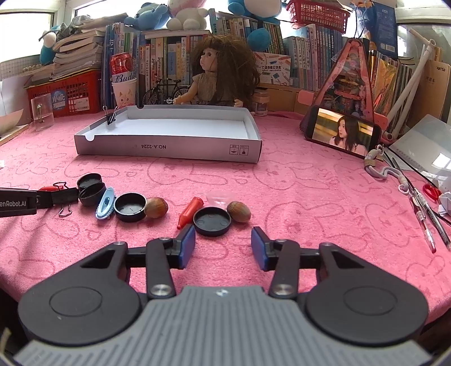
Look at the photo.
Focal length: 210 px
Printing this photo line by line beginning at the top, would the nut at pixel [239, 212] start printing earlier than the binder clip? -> No
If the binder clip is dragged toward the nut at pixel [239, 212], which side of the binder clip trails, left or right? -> Left
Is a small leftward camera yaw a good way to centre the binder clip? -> Yes
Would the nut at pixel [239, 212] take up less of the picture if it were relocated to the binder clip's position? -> Yes
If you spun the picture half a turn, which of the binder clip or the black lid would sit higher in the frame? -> The black lid
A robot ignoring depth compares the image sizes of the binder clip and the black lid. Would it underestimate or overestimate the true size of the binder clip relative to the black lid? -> Underestimate
